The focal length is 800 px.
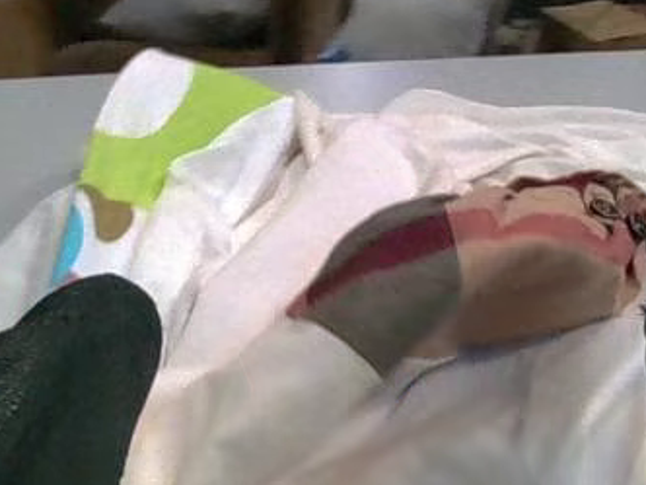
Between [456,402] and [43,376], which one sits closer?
[43,376]

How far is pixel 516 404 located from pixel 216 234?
141mm

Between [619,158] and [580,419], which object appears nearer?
[580,419]

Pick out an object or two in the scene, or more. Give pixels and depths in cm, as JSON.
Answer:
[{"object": "white shirt", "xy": [452, 441], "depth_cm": 21.9}]

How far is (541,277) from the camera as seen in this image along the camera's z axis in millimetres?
221

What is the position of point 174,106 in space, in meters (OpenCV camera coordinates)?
(-0.080, -0.072, 0.430)

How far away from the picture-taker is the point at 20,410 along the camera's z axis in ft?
0.223

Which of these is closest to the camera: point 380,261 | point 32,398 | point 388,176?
point 32,398

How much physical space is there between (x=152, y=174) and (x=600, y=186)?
0.204 m

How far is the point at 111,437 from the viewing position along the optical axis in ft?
0.281

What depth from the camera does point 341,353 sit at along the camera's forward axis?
0.211 m

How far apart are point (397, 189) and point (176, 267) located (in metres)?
0.135

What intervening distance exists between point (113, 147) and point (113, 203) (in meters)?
0.052

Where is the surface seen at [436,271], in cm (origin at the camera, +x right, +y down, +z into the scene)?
(2.9, 0.8, 20.6)

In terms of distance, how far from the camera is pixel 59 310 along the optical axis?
0.084 m

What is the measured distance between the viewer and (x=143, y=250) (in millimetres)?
296

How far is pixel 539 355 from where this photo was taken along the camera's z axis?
23.4 centimetres

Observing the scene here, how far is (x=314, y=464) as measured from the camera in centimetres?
22.2
